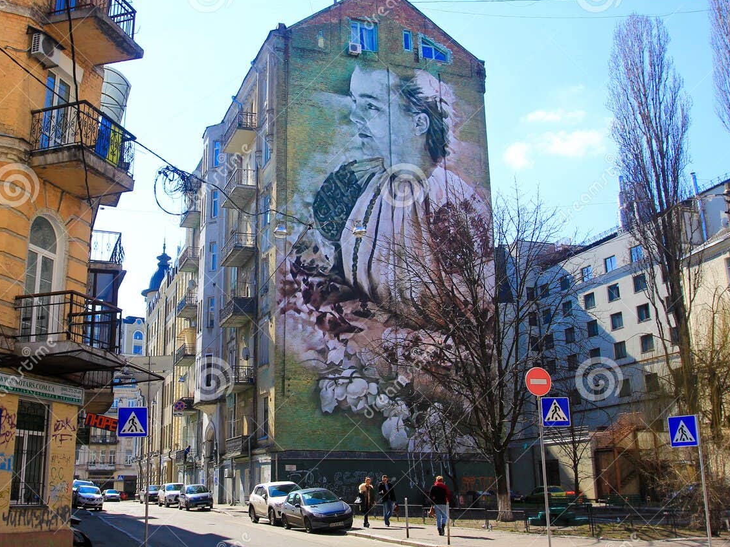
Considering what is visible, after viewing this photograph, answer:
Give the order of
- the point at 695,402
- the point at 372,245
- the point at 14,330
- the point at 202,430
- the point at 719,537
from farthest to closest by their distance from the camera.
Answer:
the point at 202,430 → the point at 372,245 → the point at 695,402 → the point at 719,537 → the point at 14,330

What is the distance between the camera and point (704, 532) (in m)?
19.7

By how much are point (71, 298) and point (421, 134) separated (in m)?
30.3

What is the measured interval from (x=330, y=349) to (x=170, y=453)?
37.6m

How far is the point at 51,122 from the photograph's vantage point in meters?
15.2

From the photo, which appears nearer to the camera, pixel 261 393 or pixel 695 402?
pixel 695 402

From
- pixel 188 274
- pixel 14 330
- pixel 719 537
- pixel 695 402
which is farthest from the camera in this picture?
pixel 188 274

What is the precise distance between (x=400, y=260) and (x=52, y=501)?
18880mm

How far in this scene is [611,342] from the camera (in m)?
55.7

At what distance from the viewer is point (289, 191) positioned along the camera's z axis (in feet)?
127

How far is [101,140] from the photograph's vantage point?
15.8 metres

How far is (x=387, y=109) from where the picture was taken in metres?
41.9

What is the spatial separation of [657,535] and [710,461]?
151 inches

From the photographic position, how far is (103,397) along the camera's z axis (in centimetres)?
2595

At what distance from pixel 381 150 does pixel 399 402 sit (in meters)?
13.7

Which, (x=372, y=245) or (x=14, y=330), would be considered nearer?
(x=14, y=330)

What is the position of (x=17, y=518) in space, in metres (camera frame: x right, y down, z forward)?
(-6.39, 4.51, 12.96)

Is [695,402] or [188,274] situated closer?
[695,402]

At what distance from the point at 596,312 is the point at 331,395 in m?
27.3

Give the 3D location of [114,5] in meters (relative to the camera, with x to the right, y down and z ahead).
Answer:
(-5.82, -6.24, 16.93)

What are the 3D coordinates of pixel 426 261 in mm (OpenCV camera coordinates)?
(2559, -483, 31377)

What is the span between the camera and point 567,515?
22.9m

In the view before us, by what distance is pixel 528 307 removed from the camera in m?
28.5
